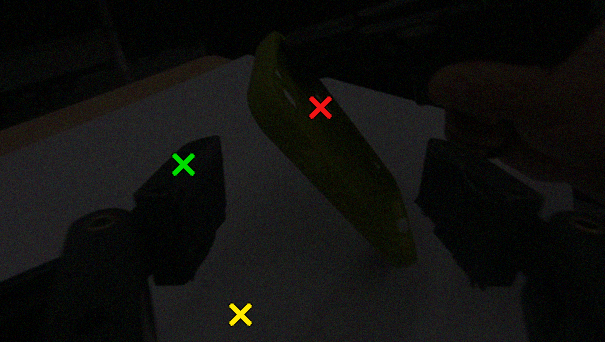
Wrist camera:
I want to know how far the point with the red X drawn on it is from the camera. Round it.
19 cm, roughly.
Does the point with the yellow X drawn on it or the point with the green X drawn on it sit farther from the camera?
The point with the yellow X drawn on it is the more distant one.
